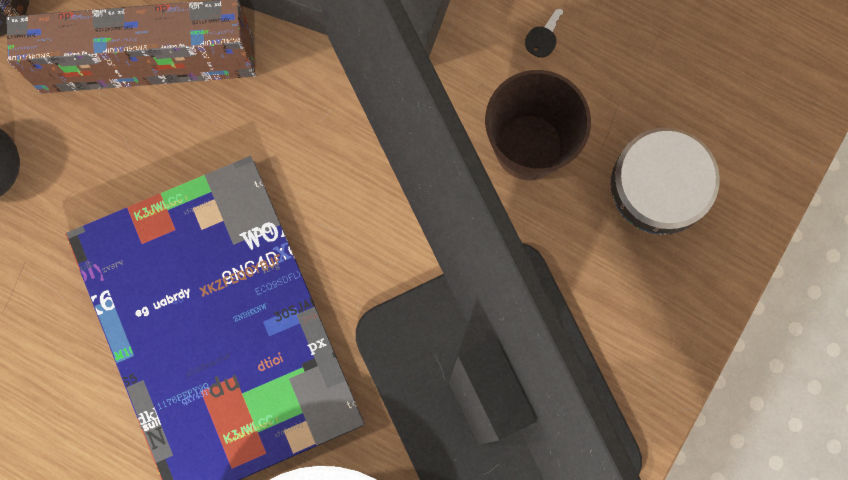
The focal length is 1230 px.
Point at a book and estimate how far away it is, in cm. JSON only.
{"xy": [214, 328], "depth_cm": 99.6}
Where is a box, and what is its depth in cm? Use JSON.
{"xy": [132, 46], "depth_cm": 96.7}
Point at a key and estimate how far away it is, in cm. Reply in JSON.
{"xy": [543, 37], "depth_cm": 105.7}
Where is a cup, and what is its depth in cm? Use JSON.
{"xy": [537, 123], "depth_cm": 104.3}
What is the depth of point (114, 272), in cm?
100.4
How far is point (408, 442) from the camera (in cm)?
99.1
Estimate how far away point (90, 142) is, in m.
1.044
